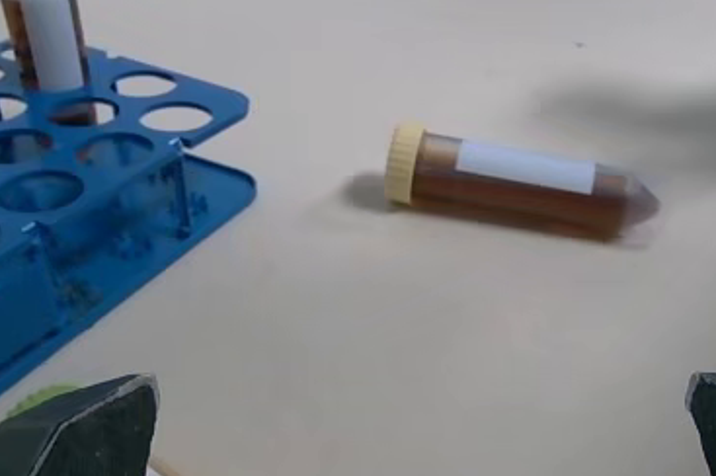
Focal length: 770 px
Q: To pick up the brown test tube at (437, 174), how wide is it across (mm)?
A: ~30 millimetres
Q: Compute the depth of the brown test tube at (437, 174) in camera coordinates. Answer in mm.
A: ~318 millimetres
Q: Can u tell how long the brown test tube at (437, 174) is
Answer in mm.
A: ~112 millimetres
